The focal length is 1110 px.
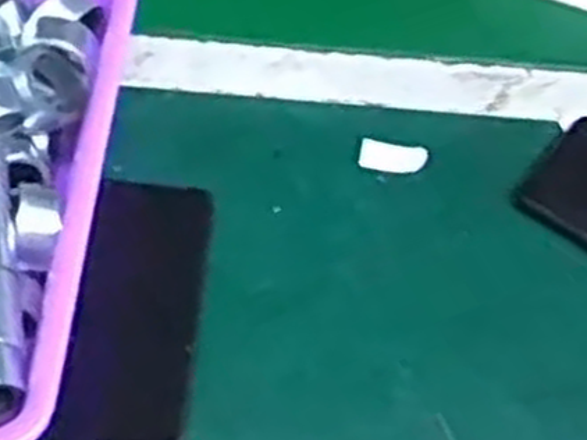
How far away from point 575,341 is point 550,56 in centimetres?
55.5

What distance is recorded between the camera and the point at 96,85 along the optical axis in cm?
55.5

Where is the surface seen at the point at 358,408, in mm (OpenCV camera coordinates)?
(31, 89, 525)

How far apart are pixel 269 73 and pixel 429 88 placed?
0.097m

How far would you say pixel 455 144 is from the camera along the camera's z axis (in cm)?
61.1

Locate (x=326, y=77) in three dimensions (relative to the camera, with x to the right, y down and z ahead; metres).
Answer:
(0.019, -0.083, 0.649)

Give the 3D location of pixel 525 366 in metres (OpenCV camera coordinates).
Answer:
(0.111, 0.070, 0.531)

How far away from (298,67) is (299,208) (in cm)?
10.7

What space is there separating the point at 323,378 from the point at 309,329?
1.02 inches

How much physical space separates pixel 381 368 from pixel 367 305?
0.034m

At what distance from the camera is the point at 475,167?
1.976ft

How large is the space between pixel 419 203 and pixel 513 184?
5.3 centimetres

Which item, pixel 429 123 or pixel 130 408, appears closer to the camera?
pixel 130 408

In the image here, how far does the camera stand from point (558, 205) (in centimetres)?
58.7

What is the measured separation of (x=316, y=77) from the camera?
649 mm

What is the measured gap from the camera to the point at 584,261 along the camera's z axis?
0.568m

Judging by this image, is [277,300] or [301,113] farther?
[301,113]

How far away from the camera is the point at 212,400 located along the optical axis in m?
0.519

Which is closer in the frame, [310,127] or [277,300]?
[277,300]

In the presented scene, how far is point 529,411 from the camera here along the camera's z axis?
20.33 inches

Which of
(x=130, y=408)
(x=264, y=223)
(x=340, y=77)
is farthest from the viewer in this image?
(x=340, y=77)

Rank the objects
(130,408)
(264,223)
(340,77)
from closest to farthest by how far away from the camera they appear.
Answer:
1. (130,408)
2. (264,223)
3. (340,77)

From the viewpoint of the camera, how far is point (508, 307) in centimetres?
55.1
